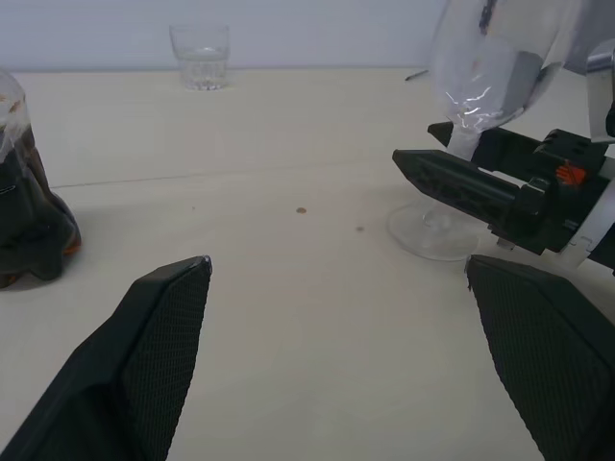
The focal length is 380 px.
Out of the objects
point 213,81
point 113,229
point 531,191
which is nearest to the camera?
point 531,191

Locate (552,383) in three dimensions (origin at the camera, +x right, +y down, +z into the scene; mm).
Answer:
(45, 28, 69)

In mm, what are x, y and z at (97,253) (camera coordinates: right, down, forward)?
(-143, 14, 256)

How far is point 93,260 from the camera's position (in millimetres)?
250

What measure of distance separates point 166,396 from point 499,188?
0.18 m

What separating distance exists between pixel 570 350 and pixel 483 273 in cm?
3.2

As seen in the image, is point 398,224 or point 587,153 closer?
point 587,153

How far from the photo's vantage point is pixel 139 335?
63 millimetres

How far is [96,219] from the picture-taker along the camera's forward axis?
28.2cm

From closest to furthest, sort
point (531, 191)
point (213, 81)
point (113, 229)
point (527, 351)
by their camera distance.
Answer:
point (527, 351) < point (531, 191) < point (113, 229) < point (213, 81)

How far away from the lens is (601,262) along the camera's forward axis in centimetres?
18.5

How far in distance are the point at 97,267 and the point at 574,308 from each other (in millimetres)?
258

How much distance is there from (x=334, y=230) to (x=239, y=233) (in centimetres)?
7.1

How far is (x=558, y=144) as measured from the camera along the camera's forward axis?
0.21 meters

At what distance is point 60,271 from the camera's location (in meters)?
0.23

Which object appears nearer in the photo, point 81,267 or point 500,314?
point 500,314

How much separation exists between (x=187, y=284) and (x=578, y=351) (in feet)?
0.25

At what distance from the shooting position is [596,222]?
0.587 ft

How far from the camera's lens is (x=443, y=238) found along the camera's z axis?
28.7cm

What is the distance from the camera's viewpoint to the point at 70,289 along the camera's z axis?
0.23 metres

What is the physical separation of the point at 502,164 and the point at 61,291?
290mm

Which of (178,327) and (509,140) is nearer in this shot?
(178,327)

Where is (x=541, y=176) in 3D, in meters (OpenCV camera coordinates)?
(0.123, -0.030, 0.198)
